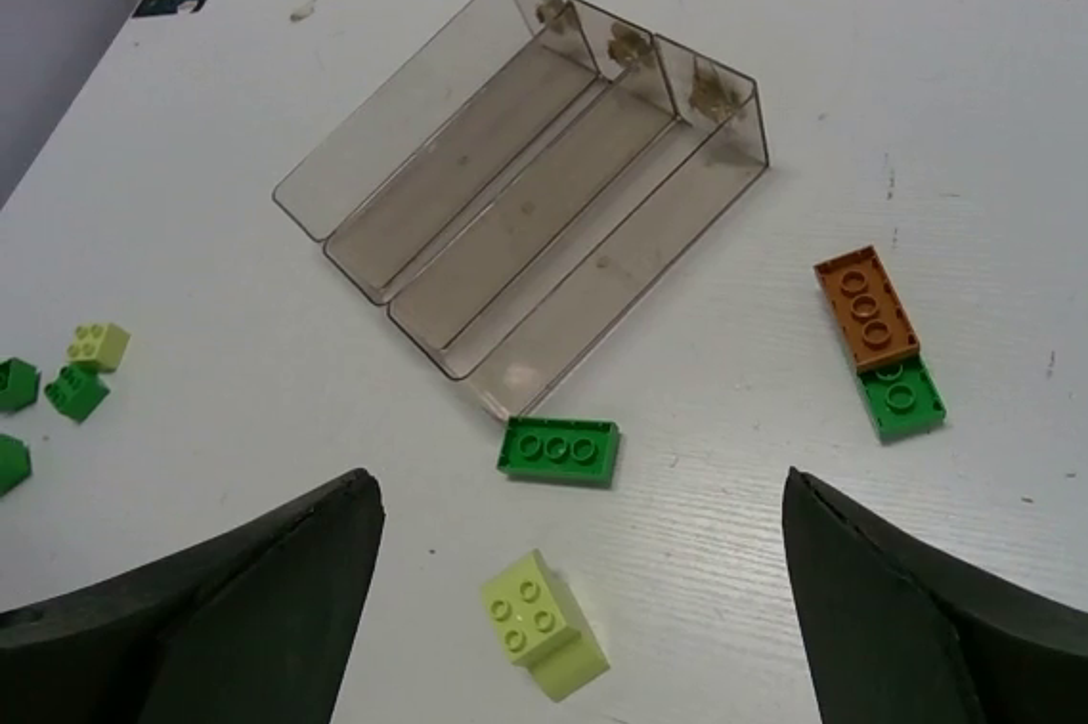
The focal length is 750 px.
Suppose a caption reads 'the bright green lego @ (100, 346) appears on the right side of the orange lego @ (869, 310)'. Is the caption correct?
No

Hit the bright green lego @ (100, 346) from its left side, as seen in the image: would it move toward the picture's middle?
Yes

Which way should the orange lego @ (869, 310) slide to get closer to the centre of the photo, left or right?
Left

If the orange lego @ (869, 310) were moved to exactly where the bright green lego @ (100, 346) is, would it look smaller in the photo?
Yes

